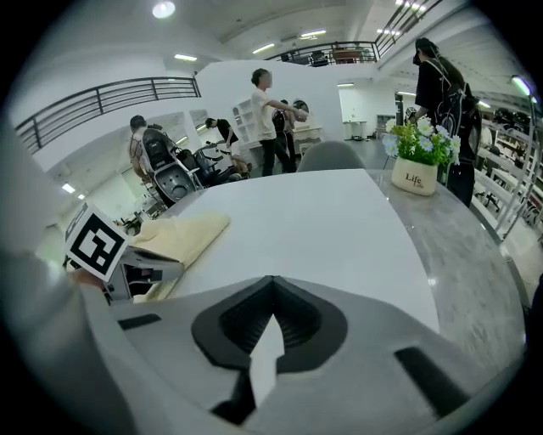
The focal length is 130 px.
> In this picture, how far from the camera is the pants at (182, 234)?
~33 cm
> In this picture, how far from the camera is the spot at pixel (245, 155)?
~355 cm
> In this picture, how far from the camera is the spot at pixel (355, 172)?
~38 cm
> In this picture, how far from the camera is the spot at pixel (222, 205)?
~43 cm
